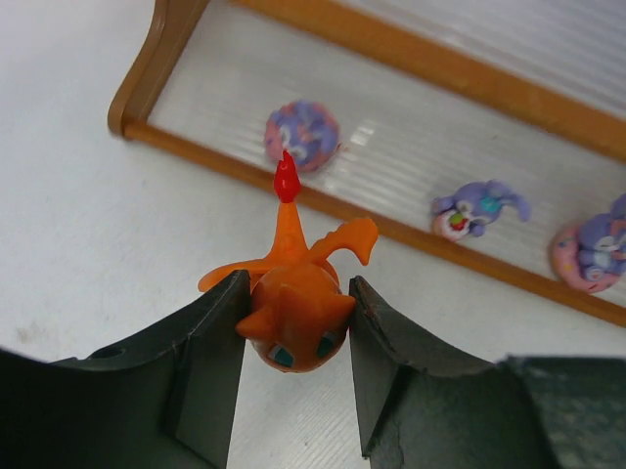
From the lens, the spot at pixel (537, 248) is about 34.7 cm away.
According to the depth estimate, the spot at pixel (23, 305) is 28.6 cm from the camera.
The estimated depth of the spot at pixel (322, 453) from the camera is 29.1 cm.
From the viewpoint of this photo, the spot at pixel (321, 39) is 19.0 cm away.
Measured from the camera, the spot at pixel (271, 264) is 15.2 cm away.
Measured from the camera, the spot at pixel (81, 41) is 33.4 cm away.
